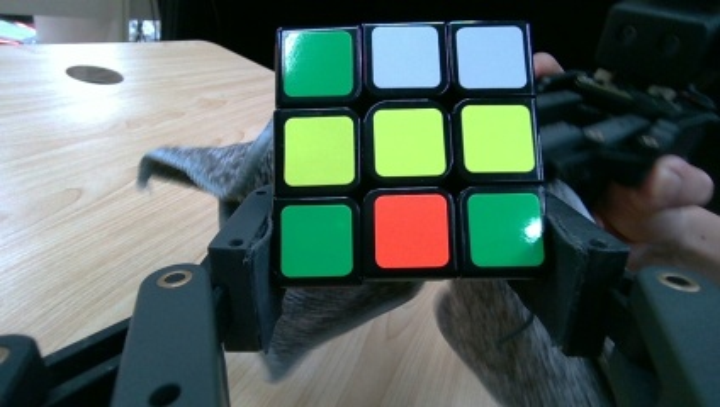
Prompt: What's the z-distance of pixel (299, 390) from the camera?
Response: The camera is 18.1 cm from pixel (299, 390).

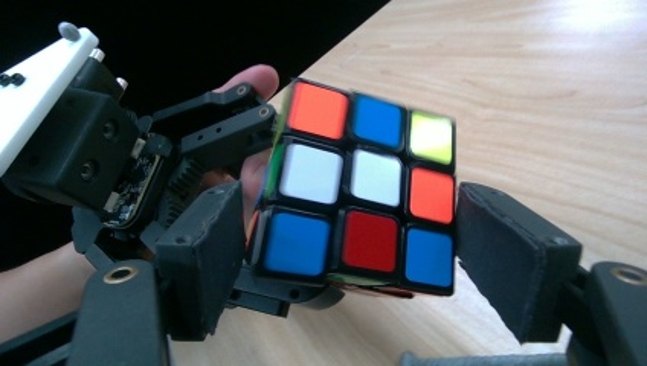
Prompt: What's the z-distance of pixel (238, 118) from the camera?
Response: The camera is 15.4 cm from pixel (238, 118).

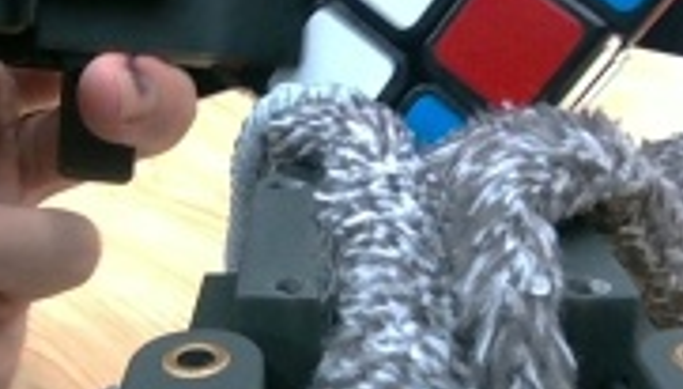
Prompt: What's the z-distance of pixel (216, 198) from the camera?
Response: The camera is 42.3 cm from pixel (216, 198).

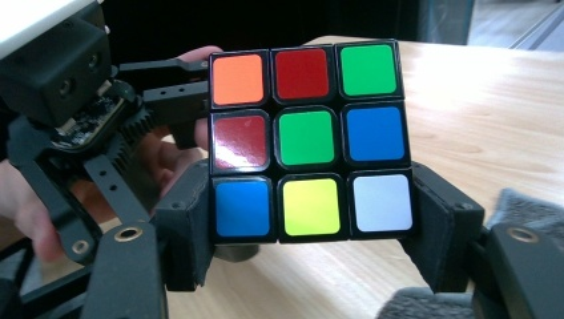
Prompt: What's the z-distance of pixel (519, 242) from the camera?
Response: The camera is 6.3 cm from pixel (519, 242).

